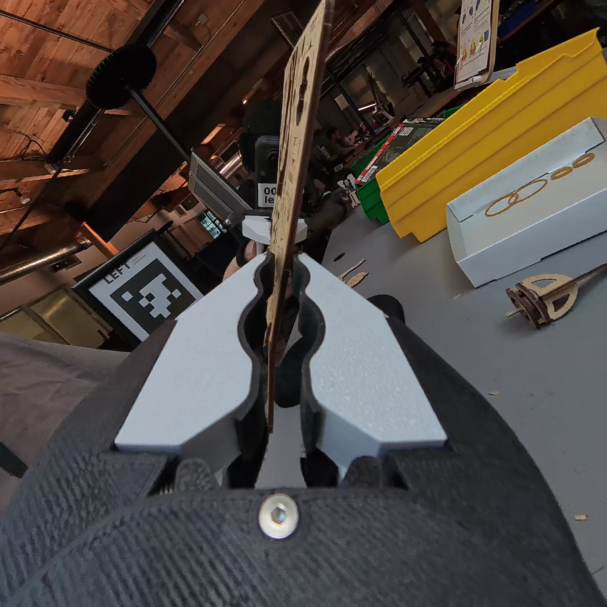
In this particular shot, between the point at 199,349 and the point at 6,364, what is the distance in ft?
1.320

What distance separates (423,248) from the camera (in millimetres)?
495

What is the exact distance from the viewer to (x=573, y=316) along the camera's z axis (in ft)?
0.781

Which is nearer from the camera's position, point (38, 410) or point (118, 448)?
point (118, 448)

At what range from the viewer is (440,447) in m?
0.067

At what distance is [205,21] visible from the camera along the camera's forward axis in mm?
4181

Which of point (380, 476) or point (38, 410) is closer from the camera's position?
point (380, 476)

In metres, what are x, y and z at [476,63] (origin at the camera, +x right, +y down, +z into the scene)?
(0.509, -0.720, 0.980)

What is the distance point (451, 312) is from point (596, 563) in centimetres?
21.1

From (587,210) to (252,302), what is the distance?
300 mm

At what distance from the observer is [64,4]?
2.698m

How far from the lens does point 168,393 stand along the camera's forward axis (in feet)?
0.242

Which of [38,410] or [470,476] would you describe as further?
[38,410]

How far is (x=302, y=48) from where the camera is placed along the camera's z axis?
4.53 inches

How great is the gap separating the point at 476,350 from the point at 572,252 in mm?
116

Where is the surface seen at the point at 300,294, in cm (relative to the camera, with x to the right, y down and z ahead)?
(-0.2, -0.4, 11.8)

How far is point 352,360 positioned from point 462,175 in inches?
18.13

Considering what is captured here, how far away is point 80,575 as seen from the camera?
45 millimetres

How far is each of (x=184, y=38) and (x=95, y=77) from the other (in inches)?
131.37

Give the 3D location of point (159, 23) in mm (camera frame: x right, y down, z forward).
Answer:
(-1475, -2860, 3132)

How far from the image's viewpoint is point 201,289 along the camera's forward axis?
3.011ft
